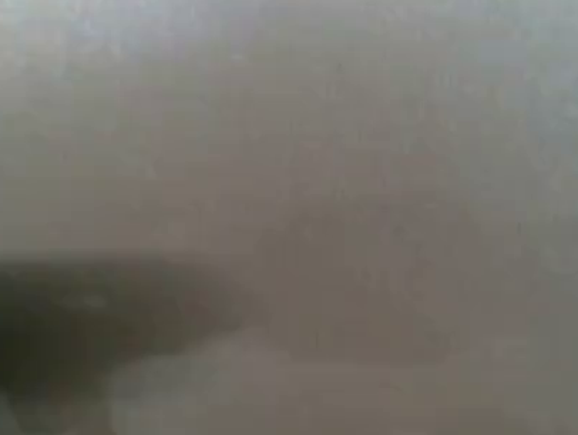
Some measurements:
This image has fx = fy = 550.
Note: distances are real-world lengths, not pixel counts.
distance pixel <148, 216> to pixel <163, 412>: 4.4 centimeters
pixel <302, 54> z distance from camera: 10.1 centimeters
estimated 3D distance, pixel <228, 109> to pixel <302, 54>: 1.7 centimeters
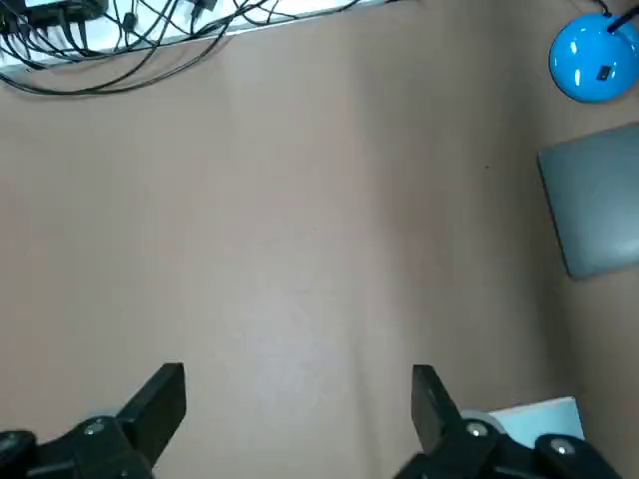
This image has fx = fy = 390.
distance pixel <167, 391> to pixel <296, 312>: 52.8 centimeters
pixel <244, 259> z distance from camera: 65.3 centimeters
estimated 3D distance, pixel <188, 441> to pixel <230, 393>: 11.2 centimeters
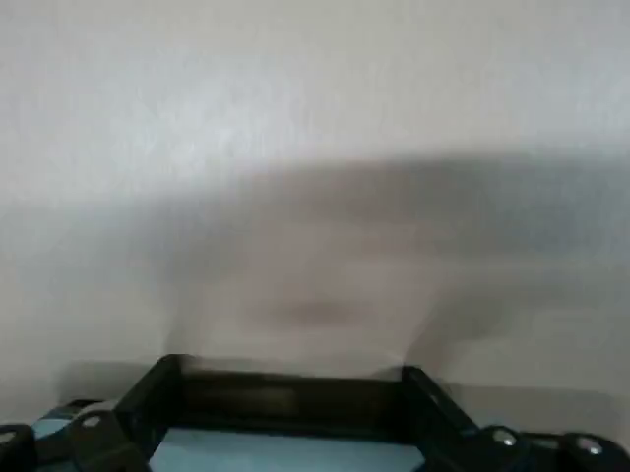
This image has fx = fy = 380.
distance pixel <369, 381> to pixel <565, 428>: 7.1 centimeters
pixel <565, 428> z distance from camera: 13.3 centimeters
estimated 3D distance, pixel <572, 191> to pixel <161, 235>: 13.4 centimeters
